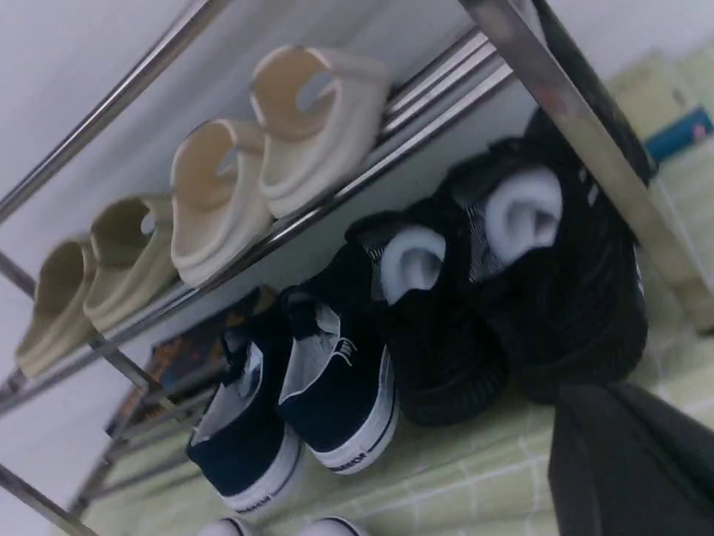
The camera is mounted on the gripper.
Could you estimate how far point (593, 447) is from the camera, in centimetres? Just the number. 9.3
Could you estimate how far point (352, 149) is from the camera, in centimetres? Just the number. 43.5
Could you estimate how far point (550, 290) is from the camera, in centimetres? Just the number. 40.6
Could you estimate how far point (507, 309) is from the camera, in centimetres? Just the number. 41.7
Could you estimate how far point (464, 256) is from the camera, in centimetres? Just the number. 47.3
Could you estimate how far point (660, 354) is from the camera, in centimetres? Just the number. 44.7
